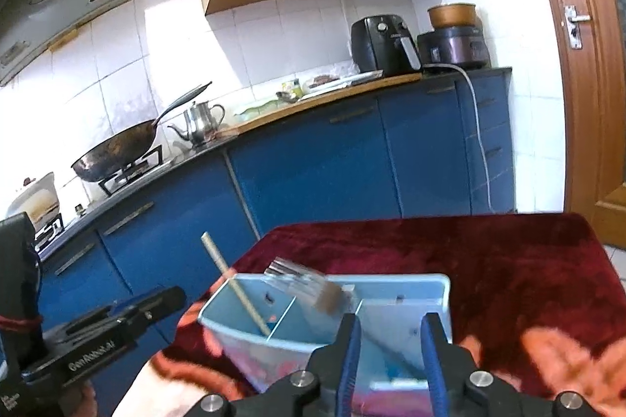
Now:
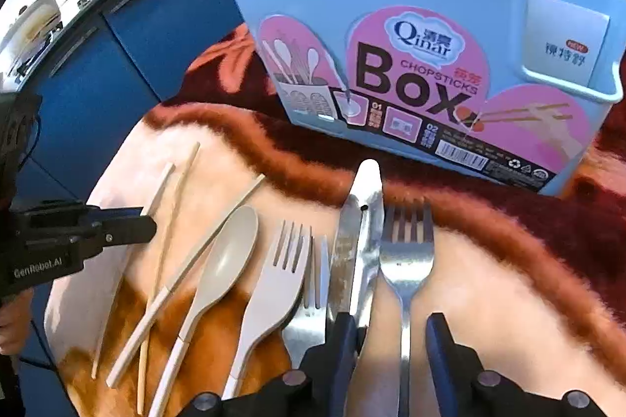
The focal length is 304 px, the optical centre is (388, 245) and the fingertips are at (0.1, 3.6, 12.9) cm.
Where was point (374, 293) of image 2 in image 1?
out of view
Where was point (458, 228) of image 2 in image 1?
out of view
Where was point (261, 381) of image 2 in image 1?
out of view
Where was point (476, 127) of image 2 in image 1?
[364, 410]
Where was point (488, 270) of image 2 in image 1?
out of view
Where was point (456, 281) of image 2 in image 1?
out of view
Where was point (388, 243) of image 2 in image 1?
out of view
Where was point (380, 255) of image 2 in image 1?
out of view
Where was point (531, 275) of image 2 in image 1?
out of view
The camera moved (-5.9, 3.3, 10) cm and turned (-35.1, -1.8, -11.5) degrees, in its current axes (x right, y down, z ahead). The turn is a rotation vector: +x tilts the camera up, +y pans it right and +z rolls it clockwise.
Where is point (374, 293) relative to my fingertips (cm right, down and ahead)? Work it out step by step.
In image 1: out of view, so can't triangulate
Depth by eye ≈ 13.2 cm
Right of the camera = (x - centre x) × depth / focal length = (374 - 388) × 13.2 / 304 = -0.6 cm
Down from the camera = (y - centre y) × depth / focal length = (293 - 245) × 13.2 / 304 = 2.1 cm
From the fingertips = (right, down, depth) - fingertips = (-0.6, 2.1, 13.2) - (0.1, 3.6, 12.9) = (-0.7, -1.5, 0.3) cm
Is that point where the fingertips would close? maybe
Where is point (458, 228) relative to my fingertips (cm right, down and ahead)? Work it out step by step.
In image 1: out of view, so can't triangulate
Depth by eye ≈ 14.2 cm
Right of the camera = (x - centre x) × depth / focal length = (458 - 388) × 14.2 / 304 = 3.3 cm
Down from the camera = (y - centre y) × depth / focal length = (228 - 245) × 14.2 / 304 = -0.8 cm
From the fingertips = (right, down, depth) - fingertips = (3.3, -0.8, 14.2) - (0.1, 3.6, 12.9) = (3.2, -4.4, 1.3) cm
Is that point where the fingertips would close? no
